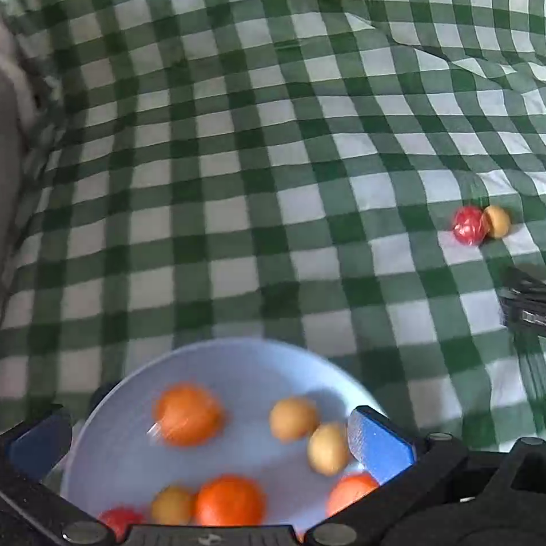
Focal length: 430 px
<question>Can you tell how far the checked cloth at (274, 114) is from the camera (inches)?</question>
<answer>approx. 14.7 in</answer>
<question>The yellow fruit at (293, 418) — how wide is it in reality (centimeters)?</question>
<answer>approx. 2.8 cm</answer>
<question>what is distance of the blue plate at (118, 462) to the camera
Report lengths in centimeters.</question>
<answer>approx. 23.9 cm</answer>
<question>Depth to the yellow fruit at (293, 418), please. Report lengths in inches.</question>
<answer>approx. 9.1 in</answer>
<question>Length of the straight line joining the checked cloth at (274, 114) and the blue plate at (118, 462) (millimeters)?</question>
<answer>approx. 328 mm</answer>
